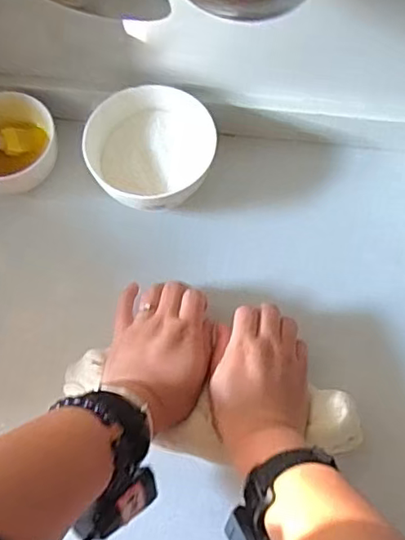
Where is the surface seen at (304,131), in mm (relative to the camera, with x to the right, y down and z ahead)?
(112, -153, 648)

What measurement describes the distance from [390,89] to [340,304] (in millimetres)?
225

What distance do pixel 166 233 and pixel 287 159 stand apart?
155 millimetres

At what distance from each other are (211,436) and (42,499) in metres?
0.190

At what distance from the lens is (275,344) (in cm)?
50.1

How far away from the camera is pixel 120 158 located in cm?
60.9

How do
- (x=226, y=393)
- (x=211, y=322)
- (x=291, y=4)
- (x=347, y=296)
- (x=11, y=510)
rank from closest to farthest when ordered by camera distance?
(x=11, y=510) < (x=291, y=4) < (x=226, y=393) < (x=211, y=322) < (x=347, y=296)

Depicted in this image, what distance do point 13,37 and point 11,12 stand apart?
24 millimetres

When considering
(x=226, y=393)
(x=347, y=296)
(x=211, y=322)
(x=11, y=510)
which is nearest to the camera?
(x=11, y=510)

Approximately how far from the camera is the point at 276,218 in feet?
2.097

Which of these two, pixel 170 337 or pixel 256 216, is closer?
pixel 170 337

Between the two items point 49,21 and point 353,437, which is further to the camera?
point 49,21

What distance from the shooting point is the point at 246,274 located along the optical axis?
2.102ft

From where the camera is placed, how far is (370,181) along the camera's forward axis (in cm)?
63.4

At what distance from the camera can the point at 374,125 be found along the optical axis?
0.633 metres

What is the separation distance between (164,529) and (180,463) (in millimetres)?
58

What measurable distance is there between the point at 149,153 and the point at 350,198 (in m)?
0.220

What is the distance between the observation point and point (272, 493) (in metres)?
0.401

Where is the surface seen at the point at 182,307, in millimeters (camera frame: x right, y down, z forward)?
(-18, 34, 519)

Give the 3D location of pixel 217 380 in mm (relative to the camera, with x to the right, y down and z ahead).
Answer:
(13, 93, 488)

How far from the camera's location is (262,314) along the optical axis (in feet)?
1.704

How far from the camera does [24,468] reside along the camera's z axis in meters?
0.317

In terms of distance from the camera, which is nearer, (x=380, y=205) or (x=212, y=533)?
(x=212, y=533)
